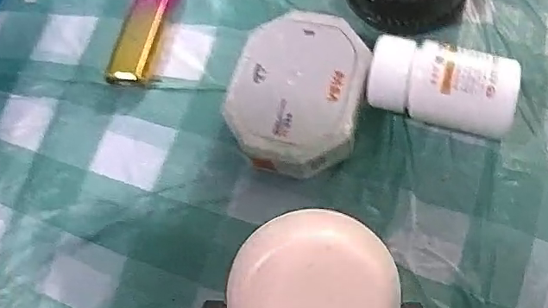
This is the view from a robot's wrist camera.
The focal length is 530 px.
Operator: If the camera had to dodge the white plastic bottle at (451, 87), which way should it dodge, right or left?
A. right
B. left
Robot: B. left
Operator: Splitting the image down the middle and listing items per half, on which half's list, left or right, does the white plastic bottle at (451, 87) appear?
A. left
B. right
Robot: B. right
